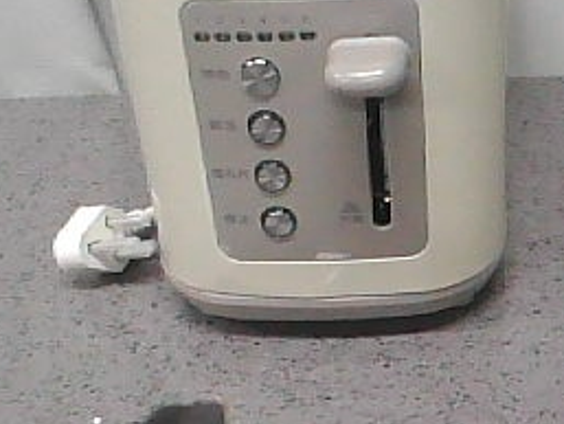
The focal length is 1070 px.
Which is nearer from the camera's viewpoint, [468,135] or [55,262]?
[468,135]

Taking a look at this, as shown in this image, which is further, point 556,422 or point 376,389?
point 376,389

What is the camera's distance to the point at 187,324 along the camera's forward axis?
47.9 centimetres

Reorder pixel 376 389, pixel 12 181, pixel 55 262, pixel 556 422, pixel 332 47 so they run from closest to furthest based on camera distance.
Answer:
pixel 332 47 → pixel 556 422 → pixel 376 389 → pixel 55 262 → pixel 12 181

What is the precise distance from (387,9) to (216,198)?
104 mm

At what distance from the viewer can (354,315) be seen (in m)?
0.444

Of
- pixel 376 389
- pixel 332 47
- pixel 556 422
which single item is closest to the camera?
pixel 332 47

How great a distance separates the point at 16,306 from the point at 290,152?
171 mm

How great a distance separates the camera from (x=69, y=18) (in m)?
0.668

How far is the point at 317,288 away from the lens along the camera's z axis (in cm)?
43.6

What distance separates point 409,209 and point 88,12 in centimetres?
32.5

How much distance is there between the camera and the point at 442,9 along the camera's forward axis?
369mm

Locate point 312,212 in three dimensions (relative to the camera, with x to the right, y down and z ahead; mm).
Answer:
(12, 0, 417)

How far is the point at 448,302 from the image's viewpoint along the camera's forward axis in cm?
44.3

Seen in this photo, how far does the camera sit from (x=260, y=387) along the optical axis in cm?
43.7

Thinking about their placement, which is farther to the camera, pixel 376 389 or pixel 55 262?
pixel 55 262

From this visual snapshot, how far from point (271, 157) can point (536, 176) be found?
19.9 cm

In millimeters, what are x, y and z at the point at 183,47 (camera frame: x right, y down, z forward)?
(-34, -58, 389)

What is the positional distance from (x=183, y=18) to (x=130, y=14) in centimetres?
2.2

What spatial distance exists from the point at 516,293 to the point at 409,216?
0.276ft

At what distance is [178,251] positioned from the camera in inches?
17.65

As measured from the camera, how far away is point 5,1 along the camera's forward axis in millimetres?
666

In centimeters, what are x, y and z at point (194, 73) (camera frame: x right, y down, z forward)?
(-3.1, -4.9, 39.3)
